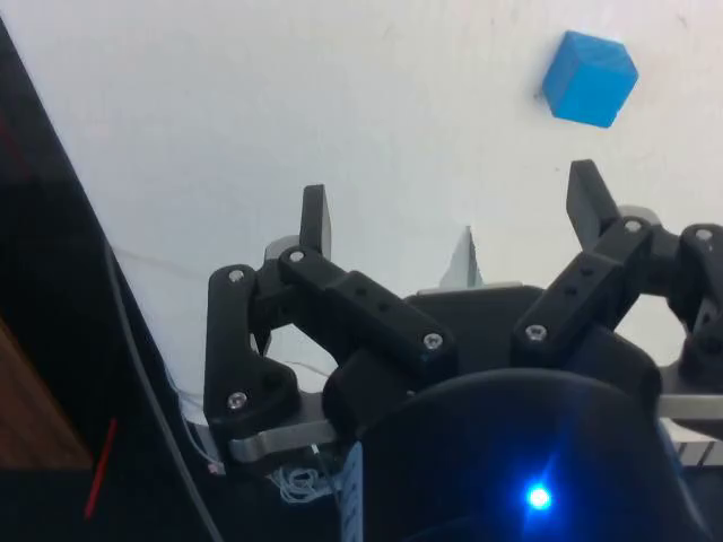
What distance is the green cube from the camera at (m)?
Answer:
no green cube visible
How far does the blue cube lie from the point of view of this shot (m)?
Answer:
0.515
